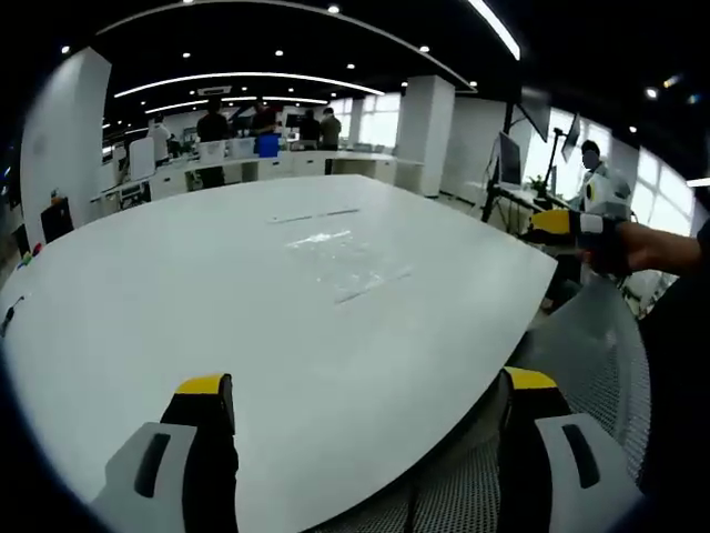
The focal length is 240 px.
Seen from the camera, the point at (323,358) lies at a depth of 10.0 in.
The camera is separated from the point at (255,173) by 84.3 in.
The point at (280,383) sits 8.5 in from the camera.
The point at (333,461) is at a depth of 6.0 in.
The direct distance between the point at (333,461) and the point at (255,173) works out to 100.0 in.
